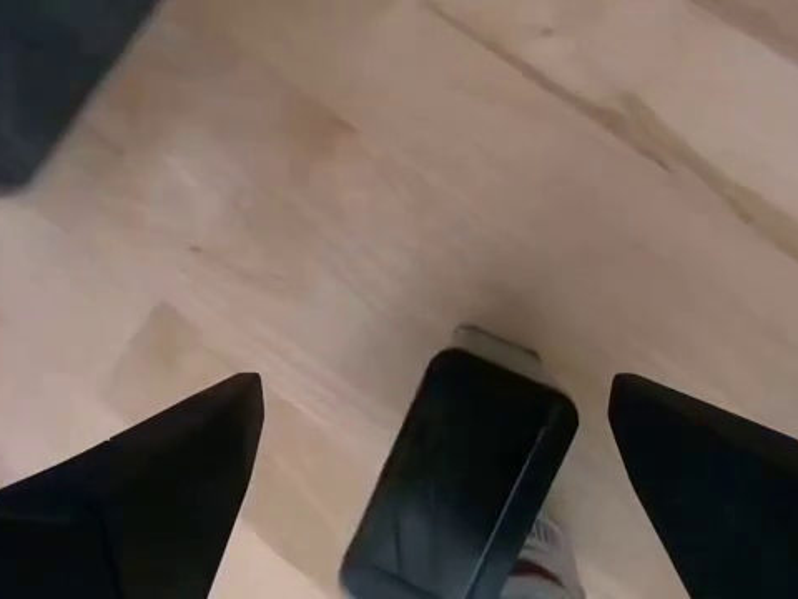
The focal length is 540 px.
Q1. Self-check: in my camera frame, up or down to aim at the single dark tin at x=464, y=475?
A1. down

Q2. How far from the camera would you say the single dark tin is, in cm?
A2. about 11 cm

